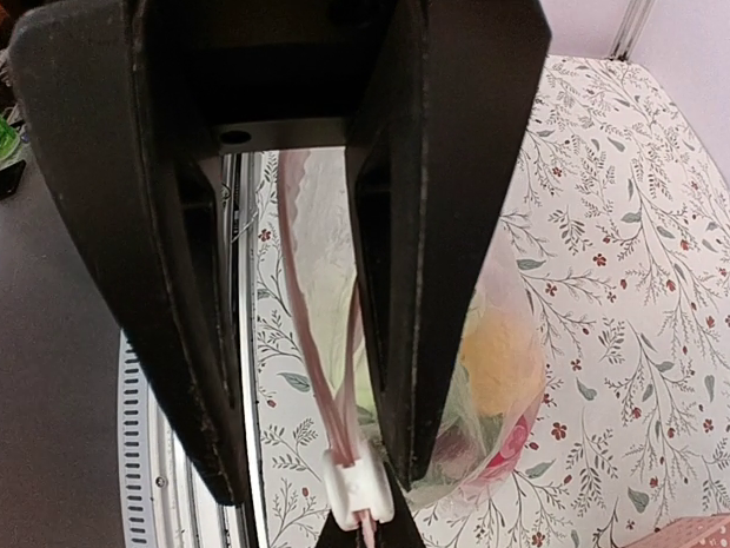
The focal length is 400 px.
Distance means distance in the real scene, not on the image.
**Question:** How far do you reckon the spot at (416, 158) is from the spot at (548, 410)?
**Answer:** 36.3 centimeters

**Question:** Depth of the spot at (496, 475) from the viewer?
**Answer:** 31.5 centimeters

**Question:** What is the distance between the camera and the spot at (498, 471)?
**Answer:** 31.6 centimeters

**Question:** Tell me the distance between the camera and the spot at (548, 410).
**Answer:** 33.7 centimeters

